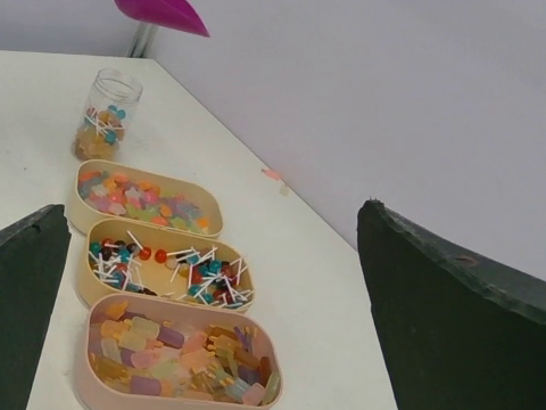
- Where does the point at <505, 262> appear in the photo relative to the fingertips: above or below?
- Below.
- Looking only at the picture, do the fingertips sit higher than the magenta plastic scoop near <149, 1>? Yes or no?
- No.
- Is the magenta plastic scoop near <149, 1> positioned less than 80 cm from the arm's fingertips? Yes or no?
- Yes.
